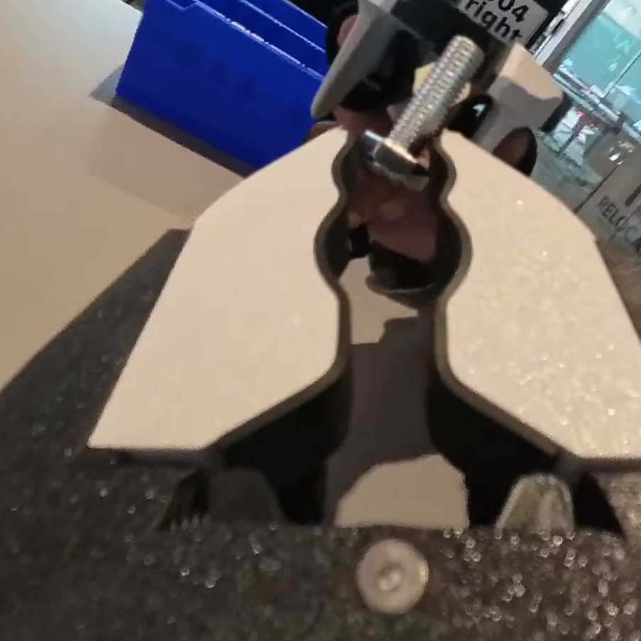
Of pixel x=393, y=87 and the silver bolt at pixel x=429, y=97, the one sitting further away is pixel x=393, y=87.
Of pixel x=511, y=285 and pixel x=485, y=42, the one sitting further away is pixel x=485, y=42.
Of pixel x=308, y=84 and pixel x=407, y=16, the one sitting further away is pixel x=308, y=84.
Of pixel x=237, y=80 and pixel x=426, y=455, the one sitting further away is pixel x=237, y=80.
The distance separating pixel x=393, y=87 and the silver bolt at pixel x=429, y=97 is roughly 0.084 m.
